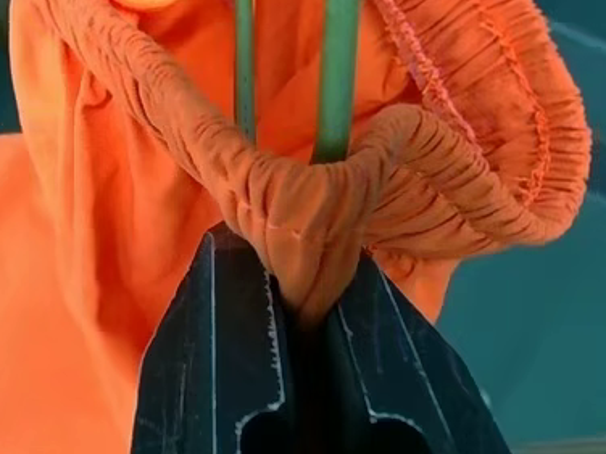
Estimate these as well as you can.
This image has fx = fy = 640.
**What distance is the point at (492,234) from the camera at? Give it in centimetres. Tell me briefly.**
10.0 cm.

**distance from camera to the point at (323,182)? Give it in centimetres. Answer in a sentence.**
Its depth is about 6.4 cm.

**How far back from the lens is the point at (424,184)? Give it in centimetres. Tell me briefly.**
Depth: 8.6 cm.

**I need to know which of the point at (81,166) and the point at (397,131) is farther from the camera. Tell me briefly.**
Probably the point at (81,166).

**What depth would a depth sensor at the camera report for the point at (339,272)? Give it in centimetres. Tell me briefly.**
Somewhere near 7.0 cm.

